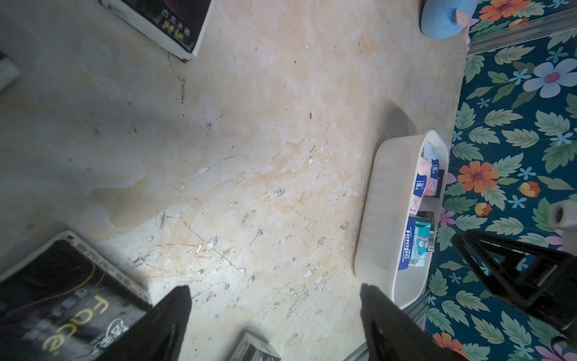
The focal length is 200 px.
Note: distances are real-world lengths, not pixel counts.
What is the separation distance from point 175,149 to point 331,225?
20.3cm

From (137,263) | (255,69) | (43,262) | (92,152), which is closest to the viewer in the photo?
(43,262)

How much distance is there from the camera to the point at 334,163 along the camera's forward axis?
25.4cm

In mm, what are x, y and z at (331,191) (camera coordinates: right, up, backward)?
(67, -12, -258)

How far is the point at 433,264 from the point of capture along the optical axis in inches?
26.40

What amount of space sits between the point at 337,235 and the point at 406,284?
6.69 inches

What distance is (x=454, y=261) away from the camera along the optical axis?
2.080 feet

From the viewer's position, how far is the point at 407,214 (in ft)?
0.826

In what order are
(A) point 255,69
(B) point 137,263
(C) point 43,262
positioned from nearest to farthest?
(C) point 43,262 → (B) point 137,263 → (A) point 255,69

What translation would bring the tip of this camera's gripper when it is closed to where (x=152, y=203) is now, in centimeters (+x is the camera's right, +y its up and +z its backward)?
(-8.5, 3.7, -3.9)

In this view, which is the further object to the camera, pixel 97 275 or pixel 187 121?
pixel 187 121

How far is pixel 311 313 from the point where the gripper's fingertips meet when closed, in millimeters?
205

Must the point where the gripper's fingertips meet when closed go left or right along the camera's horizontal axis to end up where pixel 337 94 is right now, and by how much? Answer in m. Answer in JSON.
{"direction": "right", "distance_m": 0.069}

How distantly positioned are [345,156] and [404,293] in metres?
0.233

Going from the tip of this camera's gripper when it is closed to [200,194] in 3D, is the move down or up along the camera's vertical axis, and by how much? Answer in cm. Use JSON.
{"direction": "up", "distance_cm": 4.1}

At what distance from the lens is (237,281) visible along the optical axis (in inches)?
7.27

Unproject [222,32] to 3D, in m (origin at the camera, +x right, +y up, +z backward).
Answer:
(-0.043, 0.104, -0.150)

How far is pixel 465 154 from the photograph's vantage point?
0.640 meters

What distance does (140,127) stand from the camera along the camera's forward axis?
0.126m

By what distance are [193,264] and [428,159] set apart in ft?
1.086

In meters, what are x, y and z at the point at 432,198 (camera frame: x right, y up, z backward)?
(0.267, -0.027, -0.351)

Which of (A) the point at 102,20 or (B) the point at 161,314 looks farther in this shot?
(A) the point at 102,20

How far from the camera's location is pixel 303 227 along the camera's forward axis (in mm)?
233

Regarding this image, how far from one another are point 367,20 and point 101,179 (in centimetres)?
32.8

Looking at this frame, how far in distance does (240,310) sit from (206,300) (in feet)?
0.130

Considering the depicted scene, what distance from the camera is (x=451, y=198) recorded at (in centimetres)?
65.9

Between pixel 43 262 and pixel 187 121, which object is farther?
pixel 187 121
